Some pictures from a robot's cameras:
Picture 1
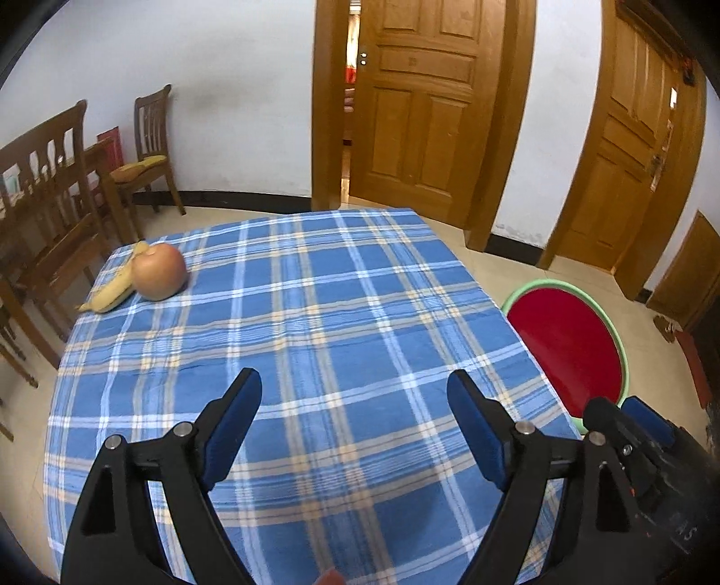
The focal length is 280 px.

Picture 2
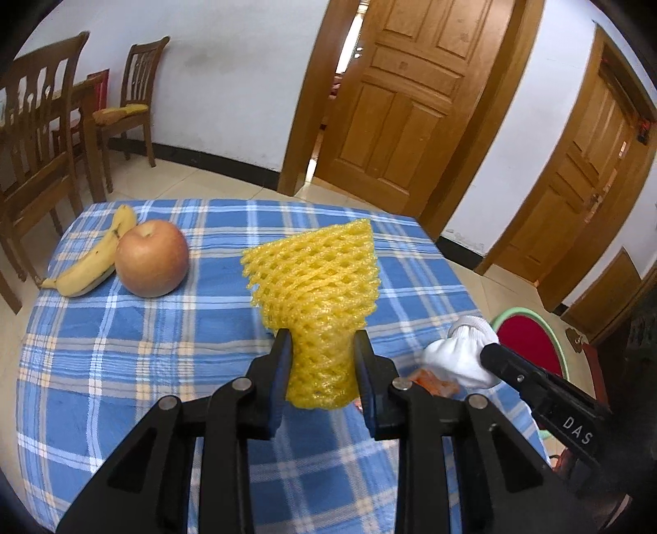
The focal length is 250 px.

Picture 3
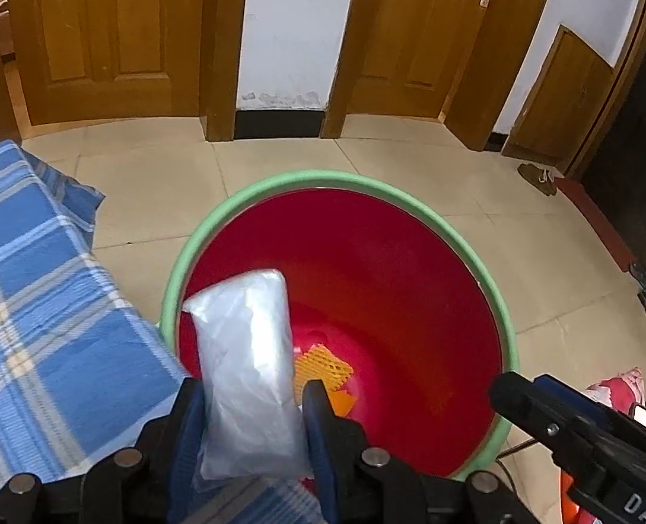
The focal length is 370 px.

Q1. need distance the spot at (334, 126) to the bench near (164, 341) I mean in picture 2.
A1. Looks like 1608 millimetres.

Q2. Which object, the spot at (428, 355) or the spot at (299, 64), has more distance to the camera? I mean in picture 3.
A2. Looks like the spot at (299, 64).

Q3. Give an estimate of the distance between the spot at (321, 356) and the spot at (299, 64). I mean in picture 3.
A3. Best guess: 1079 millimetres.

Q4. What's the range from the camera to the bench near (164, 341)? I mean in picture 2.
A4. It's 172 millimetres away.

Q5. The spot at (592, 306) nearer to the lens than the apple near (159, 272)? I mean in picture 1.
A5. no

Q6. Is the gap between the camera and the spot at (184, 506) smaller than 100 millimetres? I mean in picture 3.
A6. yes

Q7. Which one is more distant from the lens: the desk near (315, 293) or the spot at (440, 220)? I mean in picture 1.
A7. Looks like the spot at (440, 220).

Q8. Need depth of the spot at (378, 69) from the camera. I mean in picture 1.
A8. 1144 millimetres or so.

